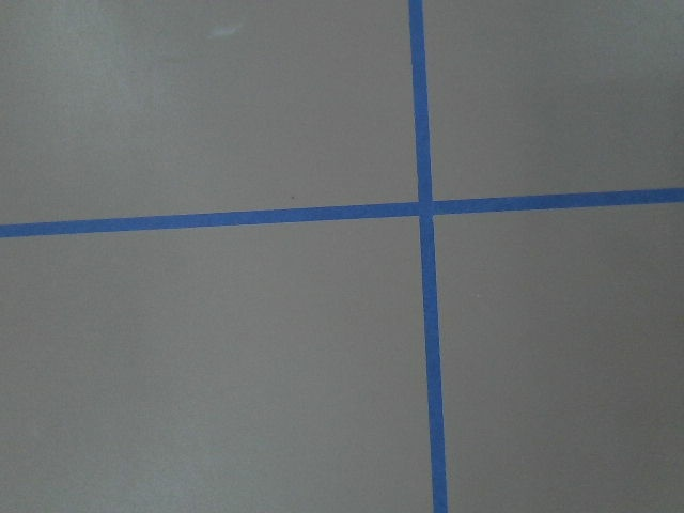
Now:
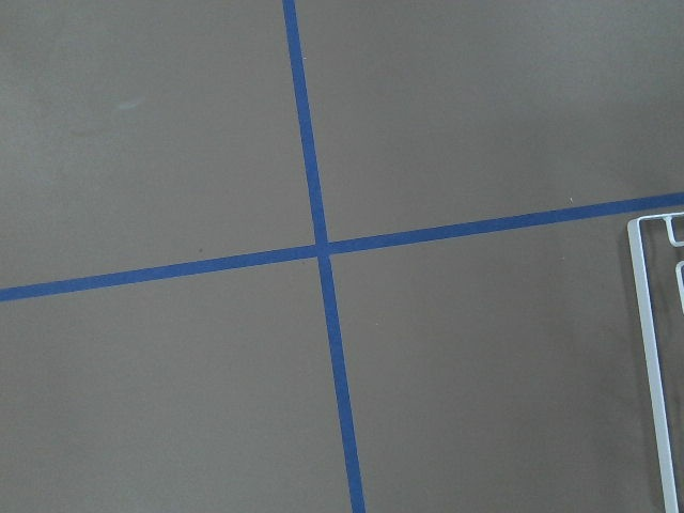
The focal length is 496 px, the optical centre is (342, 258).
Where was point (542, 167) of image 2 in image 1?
out of view
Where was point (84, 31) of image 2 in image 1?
out of view
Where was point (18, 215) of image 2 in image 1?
[103, 143]
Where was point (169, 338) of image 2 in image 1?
[252, 288]
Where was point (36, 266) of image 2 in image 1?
[119, 200]
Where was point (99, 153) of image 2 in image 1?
[191, 82]
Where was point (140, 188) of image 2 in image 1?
[232, 124]
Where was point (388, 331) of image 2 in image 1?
[490, 305]
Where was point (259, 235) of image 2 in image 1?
[356, 186]
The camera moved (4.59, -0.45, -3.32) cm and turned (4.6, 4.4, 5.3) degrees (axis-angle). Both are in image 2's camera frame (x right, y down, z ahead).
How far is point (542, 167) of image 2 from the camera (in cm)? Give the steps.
Same point in image 1: out of view, so can't triangulate
Depth by eye ≈ 40.0 cm
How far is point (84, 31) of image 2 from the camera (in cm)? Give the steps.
Same point in image 1: out of view, so can't triangulate
Depth by eye ≈ 42.2 cm
